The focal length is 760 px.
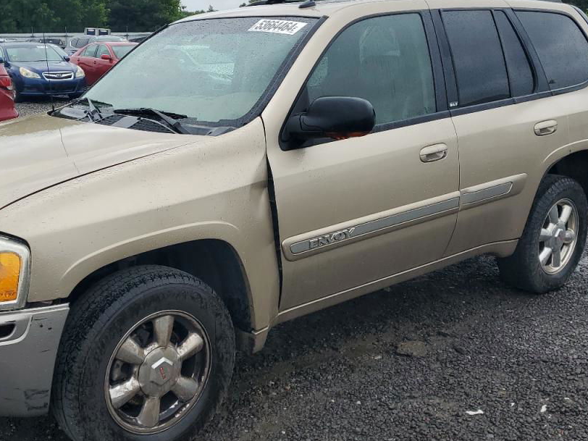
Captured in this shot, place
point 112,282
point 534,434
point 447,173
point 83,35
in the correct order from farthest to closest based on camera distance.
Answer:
1. point 83,35
2. point 447,173
3. point 534,434
4. point 112,282

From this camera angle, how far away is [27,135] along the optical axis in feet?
11.0

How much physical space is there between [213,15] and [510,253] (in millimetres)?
2226

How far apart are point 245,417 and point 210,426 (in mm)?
178

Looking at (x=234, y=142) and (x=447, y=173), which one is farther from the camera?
(x=447, y=173)

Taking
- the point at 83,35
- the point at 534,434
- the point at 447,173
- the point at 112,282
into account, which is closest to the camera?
the point at 112,282

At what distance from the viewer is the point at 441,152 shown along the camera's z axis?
12.7 feet

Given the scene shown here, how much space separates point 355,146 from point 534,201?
164 cm

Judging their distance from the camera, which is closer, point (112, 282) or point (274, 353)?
point (112, 282)

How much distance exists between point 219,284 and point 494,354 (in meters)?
1.69

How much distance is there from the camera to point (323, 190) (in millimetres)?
3334

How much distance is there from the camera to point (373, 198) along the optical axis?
3549 mm

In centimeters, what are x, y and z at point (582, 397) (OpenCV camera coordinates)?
(133, 82, 364)

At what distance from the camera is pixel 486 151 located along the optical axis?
13.5 ft

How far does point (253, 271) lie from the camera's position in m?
3.14

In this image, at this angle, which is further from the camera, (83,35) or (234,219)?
(83,35)

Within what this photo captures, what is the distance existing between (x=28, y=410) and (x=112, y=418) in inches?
12.6

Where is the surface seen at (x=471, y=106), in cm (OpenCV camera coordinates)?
(93, -61, 412)

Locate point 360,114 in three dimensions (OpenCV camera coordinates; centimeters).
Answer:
(27, -43, 312)

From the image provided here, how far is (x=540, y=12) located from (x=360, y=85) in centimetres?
176

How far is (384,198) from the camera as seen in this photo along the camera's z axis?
360 cm

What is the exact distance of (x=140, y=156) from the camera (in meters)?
2.93

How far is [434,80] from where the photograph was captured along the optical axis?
397 centimetres
